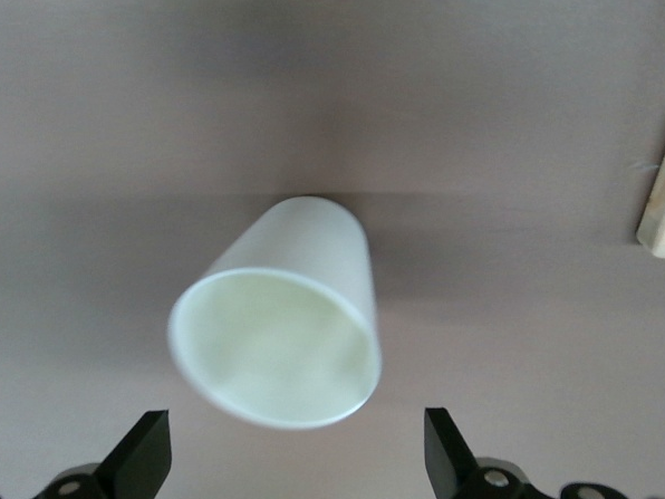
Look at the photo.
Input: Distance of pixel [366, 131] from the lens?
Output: approximately 0.195 meters
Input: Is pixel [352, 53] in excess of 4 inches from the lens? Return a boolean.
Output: true
